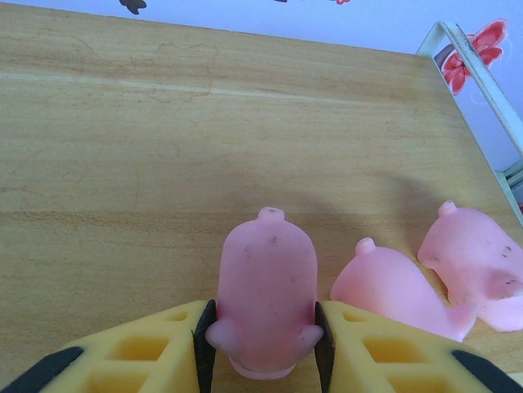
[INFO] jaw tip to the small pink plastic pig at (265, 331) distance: 13 millimeters
